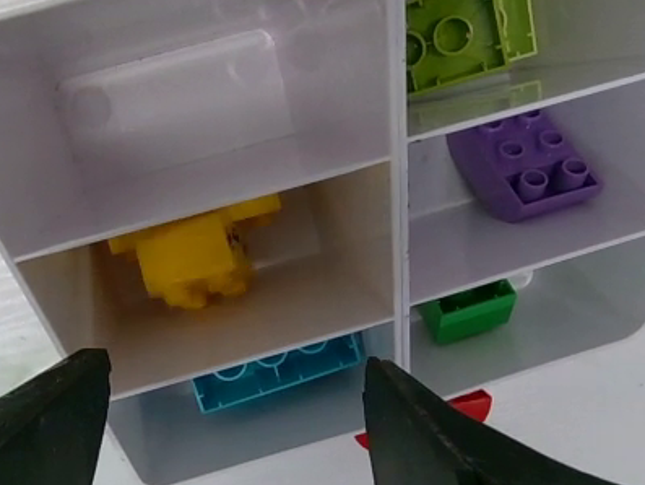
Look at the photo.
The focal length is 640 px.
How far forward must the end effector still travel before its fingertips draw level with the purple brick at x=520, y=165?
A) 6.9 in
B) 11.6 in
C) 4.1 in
C
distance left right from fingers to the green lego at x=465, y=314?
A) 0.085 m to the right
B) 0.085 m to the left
A
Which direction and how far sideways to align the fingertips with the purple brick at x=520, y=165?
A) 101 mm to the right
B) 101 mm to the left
A
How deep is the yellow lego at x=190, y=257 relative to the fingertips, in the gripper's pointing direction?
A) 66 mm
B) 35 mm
A
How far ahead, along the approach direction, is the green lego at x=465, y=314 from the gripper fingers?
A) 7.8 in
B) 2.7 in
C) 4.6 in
B
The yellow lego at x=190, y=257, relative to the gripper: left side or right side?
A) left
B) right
A
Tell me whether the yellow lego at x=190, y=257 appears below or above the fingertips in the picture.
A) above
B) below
A
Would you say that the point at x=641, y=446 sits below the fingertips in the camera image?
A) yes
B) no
A
